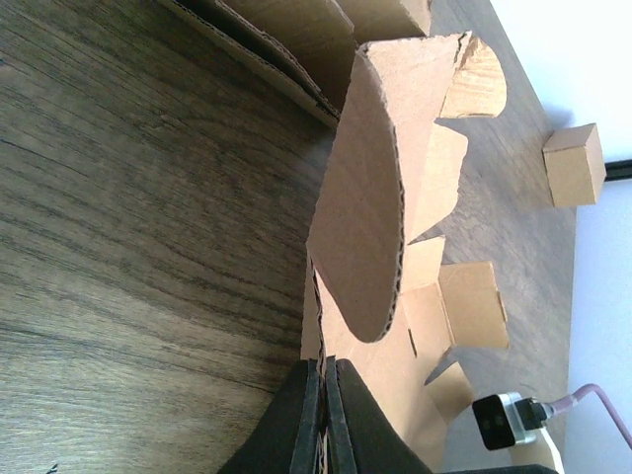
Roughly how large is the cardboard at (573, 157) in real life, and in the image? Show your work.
True size ≈ 13.7 cm
Edges: (567, 128), (583, 205)
Apparent size = √((583 − 567)² + (205 − 128)²) = 79 px
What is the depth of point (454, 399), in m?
0.364
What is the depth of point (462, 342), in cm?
37.7
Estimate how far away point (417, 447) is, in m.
0.319
